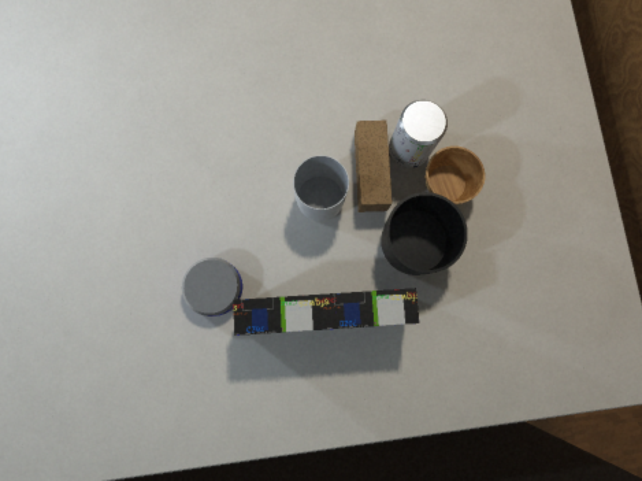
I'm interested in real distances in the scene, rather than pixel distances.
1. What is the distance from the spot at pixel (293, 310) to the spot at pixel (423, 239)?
24.9cm.
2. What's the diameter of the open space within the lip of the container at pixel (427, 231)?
10.4cm.
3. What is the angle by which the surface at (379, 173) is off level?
0°.
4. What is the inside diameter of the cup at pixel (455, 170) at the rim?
8.0cm.
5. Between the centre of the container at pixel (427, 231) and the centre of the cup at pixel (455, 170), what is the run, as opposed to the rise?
10.4cm.
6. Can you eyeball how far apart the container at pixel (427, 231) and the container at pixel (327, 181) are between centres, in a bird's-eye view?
16.0cm.
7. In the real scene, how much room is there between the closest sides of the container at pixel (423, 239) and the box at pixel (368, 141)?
0.8cm.
